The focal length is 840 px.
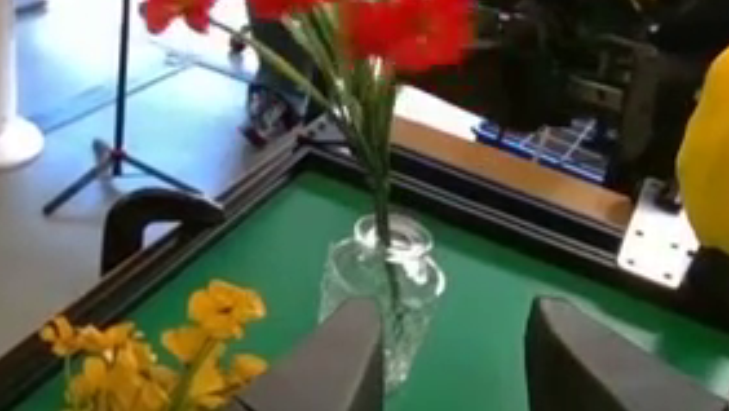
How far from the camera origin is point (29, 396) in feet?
1.506

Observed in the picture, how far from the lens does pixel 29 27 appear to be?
294.4 cm

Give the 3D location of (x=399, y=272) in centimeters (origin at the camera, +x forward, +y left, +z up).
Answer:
(49.5, -2.1, -3.9)

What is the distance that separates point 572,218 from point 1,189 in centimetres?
176.8

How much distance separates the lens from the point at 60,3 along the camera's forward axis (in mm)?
3176

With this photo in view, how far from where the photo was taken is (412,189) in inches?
28.26

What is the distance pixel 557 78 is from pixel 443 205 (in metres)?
0.282

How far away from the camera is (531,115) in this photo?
1.456 feet

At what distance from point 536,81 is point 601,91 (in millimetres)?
35

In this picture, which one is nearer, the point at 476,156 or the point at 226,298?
the point at 226,298

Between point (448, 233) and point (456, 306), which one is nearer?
point (456, 306)

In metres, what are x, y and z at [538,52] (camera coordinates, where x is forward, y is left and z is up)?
(0.437, -0.092, 0.080)

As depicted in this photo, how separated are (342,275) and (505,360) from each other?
141 millimetres

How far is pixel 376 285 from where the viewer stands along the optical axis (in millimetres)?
492

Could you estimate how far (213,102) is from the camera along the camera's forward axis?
274.0cm

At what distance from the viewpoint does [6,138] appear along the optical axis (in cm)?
227.0

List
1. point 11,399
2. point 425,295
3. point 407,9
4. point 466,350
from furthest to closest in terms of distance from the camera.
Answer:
point 466,350, point 425,295, point 11,399, point 407,9
